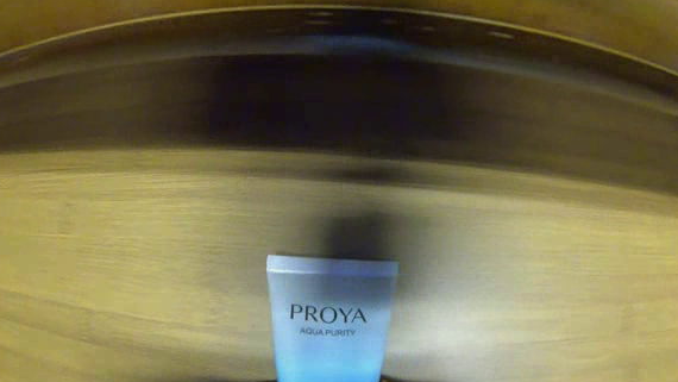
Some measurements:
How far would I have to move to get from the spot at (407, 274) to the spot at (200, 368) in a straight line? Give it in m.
Around 0.087 m.
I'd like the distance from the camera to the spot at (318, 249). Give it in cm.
I'd say 12.9 cm.
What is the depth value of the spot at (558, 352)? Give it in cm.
It's roughly 12.2 cm from the lens.
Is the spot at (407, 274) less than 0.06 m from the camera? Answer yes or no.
no
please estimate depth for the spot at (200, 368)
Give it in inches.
I'd estimate 4.9 in.
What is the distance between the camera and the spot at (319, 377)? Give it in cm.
Somewhere near 10.6 cm.
